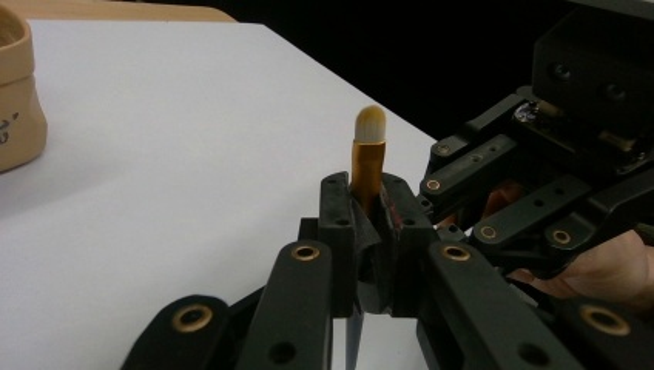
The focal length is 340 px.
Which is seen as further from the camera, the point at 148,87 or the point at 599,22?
the point at 148,87

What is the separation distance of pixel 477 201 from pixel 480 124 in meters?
0.036

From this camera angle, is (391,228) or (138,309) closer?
(391,228)

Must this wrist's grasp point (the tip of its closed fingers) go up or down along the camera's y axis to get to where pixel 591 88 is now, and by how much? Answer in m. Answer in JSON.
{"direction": "up", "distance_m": 0.044}

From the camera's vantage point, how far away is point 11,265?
162 millimetres

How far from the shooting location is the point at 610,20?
0.115 metres

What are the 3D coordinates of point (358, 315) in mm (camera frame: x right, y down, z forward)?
(9, 37, 96)

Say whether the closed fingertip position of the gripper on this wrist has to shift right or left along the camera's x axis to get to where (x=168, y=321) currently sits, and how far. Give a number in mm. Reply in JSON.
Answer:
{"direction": "left", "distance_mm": 36}

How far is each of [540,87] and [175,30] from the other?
431 millimetres

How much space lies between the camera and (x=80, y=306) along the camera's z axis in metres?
0.162

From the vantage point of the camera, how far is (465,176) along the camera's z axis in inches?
5.22

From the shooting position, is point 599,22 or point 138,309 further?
point 138,309

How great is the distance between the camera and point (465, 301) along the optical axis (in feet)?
0.189

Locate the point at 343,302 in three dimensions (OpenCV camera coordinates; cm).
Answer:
(0.4, 2.9, 8.2)

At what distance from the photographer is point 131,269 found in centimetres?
18.5

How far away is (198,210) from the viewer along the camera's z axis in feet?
0.766

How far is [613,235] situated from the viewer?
0.117m

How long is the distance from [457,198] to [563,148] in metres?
0.045

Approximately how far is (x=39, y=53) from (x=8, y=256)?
211 millimetres

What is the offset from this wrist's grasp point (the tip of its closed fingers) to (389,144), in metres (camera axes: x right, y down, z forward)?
(0.071, -0.061, 0.321)

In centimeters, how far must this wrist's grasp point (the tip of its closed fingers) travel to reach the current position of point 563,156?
8.7

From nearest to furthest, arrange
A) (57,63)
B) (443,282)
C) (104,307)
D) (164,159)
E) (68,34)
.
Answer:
(443,282), (104,307), (164,159), (57,63), (68,34)

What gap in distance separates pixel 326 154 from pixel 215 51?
210 mm

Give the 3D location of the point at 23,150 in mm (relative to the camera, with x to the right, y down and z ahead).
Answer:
(-177, -20, 194)

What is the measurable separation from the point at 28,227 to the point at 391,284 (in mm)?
201

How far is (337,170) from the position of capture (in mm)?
343

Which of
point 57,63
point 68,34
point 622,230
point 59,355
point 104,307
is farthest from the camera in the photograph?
point 68,34
